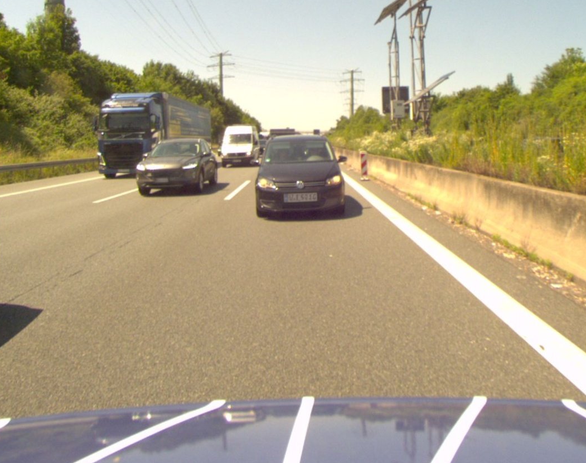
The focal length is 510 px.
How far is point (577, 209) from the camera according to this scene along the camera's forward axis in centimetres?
563

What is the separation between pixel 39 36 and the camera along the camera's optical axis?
44150mm

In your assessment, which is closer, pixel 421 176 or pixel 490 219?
pixel 490 219

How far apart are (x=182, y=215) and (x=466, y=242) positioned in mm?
6468

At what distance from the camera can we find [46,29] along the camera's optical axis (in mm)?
44295

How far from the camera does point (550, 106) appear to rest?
162ft

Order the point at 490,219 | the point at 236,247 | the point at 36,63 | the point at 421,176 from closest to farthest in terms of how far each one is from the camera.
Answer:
the point at 490,219, the point at 236,247, the point at 421,176, the point at 36,63

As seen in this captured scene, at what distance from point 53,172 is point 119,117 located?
22.4 feet

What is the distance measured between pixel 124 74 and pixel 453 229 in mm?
62807

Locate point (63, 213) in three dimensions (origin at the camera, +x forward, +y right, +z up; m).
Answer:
(12.59, -5.55, 0.50)

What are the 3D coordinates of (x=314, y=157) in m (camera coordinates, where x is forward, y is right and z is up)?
(11.33, 0.49, 1.68)

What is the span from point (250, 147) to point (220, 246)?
71.8ft

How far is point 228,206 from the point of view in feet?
42.2

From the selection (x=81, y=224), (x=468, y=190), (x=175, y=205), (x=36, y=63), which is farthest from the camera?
(x=36, y=63)

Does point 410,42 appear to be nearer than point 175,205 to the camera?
No

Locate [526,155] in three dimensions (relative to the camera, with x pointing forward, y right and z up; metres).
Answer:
(8.05, 3.81, 1.25)

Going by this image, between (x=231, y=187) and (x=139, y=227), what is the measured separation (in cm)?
782

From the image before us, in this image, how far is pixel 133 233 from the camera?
962 centimetres

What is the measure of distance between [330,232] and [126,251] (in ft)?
11.1

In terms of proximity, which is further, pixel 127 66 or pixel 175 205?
pixel 127 66

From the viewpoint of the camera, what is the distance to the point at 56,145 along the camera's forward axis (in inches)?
1351

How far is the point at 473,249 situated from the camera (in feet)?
24.0

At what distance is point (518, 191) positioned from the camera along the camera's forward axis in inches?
283
